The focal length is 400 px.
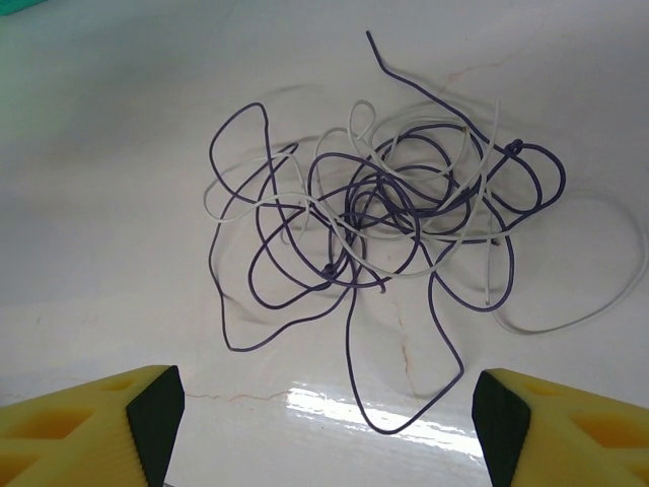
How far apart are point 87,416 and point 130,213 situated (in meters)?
0.272

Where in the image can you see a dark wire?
(304,218)

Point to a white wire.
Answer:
(574, 323)

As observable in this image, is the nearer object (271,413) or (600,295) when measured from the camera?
(600,295)

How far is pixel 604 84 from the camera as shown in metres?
0.171

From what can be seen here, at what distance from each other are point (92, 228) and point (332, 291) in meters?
0.228

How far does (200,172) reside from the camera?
0.279 meters

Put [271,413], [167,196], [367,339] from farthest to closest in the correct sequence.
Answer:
[167,196] → [271,413] → [367,339]

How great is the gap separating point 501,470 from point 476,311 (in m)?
0.118

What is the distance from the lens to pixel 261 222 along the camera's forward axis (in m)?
0.253

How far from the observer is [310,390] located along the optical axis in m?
0.233

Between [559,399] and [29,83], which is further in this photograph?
[29,83]

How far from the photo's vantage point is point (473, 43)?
0.646 ft

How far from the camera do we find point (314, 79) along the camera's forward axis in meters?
0.238

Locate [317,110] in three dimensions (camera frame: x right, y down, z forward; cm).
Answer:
(-0.3, -7.9, 23.7)

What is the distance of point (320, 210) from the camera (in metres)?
0.232

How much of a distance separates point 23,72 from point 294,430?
426mm

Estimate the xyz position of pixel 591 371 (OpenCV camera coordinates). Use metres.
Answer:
(0.116, 0.055, 0.170)

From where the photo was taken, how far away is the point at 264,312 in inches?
9.83
